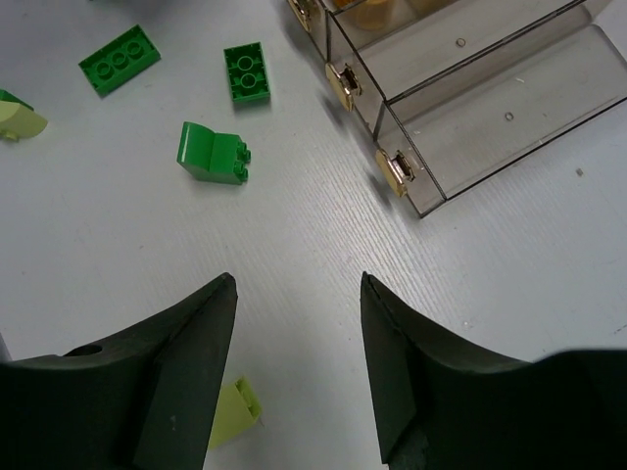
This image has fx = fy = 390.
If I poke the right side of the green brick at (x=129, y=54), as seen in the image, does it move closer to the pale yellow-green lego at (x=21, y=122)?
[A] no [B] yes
[B] yes
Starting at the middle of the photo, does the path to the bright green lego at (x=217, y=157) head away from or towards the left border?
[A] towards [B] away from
[A] towards
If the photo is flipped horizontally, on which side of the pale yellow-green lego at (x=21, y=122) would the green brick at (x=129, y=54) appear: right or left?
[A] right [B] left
[B] left
